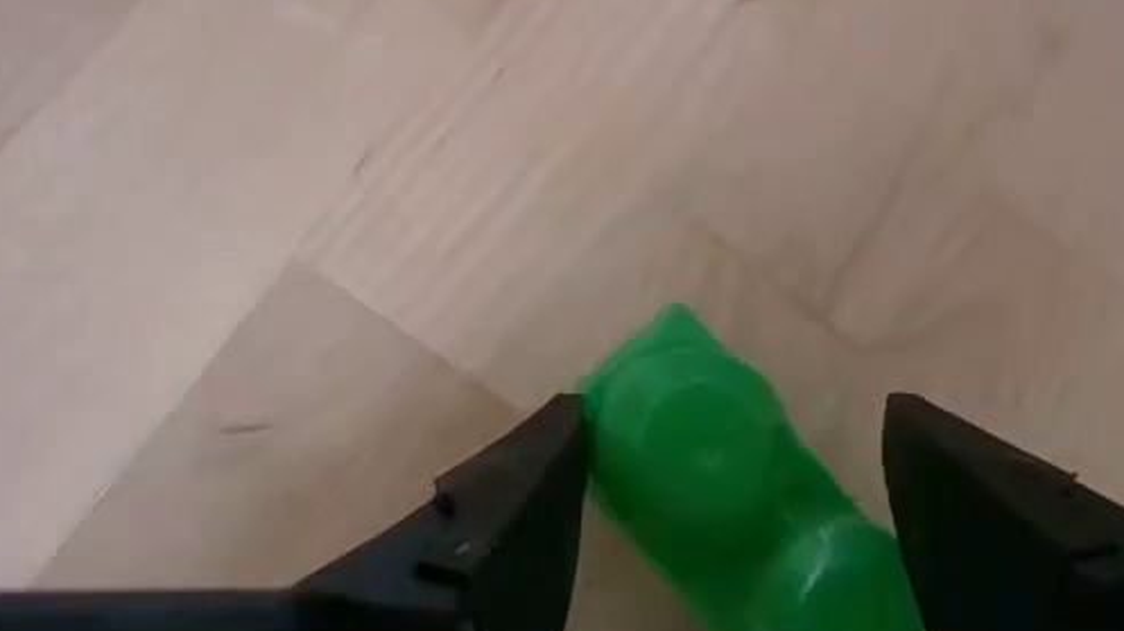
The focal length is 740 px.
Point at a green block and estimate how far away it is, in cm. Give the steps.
Location: (713, 485)
Edge pixels: (692, 607), (836, 486)
Apparent span = sqrt((836 - 692)**2 + (607 - 486)**2) = 188 px
True span ~ 2.7 cm
Depth = focal length * true span / apparent span = 740 * 2.7 / 188 = 10.6 cm
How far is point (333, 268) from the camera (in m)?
0.12
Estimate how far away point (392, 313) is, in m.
0.12
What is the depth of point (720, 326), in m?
0.12
